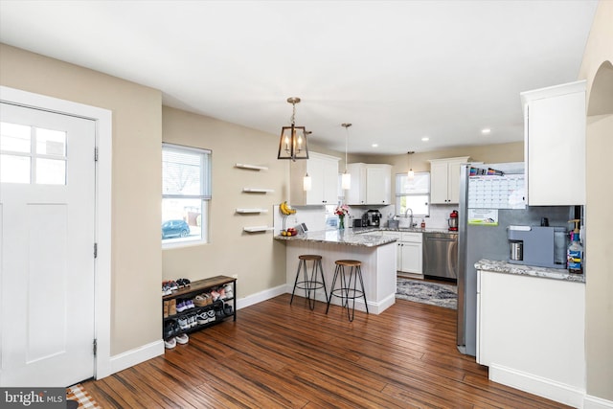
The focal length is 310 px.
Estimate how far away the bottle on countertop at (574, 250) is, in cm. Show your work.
Edges: (575, 219), (574, 273)
Real span: about 39.0 cm
Span in pixels = sqrt((575 - 574)^2 + (273 - 219)^2) = 54 px
Distance from the camera = focal length * real span / span in pixels = 310 * 39.0 / 54 = 223.9 cm
